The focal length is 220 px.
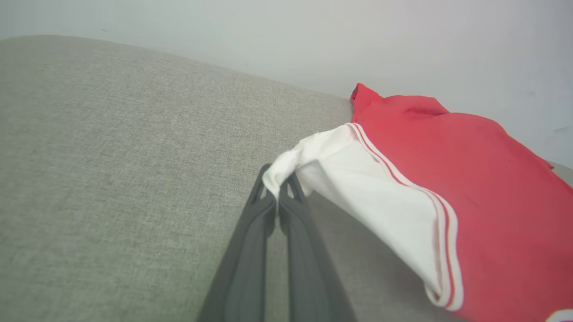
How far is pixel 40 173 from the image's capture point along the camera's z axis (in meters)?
0.12

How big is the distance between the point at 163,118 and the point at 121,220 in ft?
0.31

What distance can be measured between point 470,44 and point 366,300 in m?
0.51

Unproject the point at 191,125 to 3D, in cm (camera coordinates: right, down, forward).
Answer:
(-7.9, -2.4, 18.7)

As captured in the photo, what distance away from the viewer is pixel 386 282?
134 millimetres

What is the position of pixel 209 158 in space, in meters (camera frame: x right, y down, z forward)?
(-0.057, 0.004, 0.166)

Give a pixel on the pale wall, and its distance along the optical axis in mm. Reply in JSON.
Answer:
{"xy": [268, 36], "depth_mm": 401}

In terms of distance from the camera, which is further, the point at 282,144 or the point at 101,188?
the point at 282,144

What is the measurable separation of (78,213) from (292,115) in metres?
0.19

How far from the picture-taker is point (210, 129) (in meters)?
0.19

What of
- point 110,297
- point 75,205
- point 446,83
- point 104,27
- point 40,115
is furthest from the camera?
point 446,83

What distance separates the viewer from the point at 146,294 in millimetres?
101

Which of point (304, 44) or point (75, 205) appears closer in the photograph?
point (75, 205)

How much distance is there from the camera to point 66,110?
165 millimetres

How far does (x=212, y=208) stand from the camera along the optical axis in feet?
0.46

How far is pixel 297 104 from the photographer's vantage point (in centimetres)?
26.2

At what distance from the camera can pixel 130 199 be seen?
5.10 inches

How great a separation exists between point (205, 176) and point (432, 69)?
495mm
